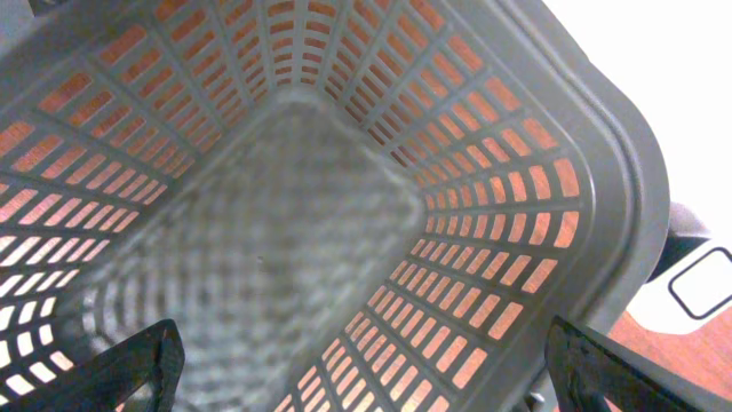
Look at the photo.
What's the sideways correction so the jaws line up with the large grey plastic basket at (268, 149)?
0.108m left
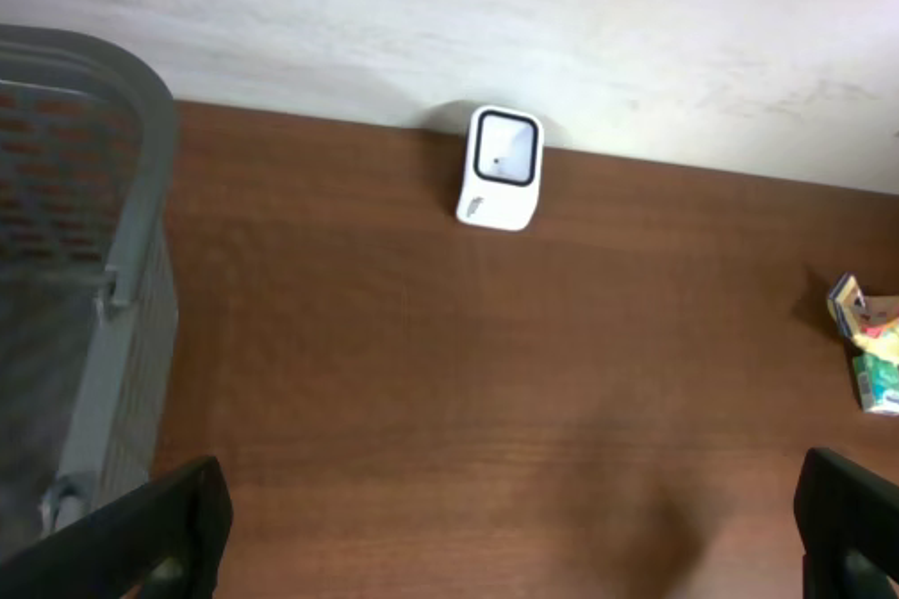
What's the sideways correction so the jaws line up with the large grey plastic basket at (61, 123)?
0.297m left
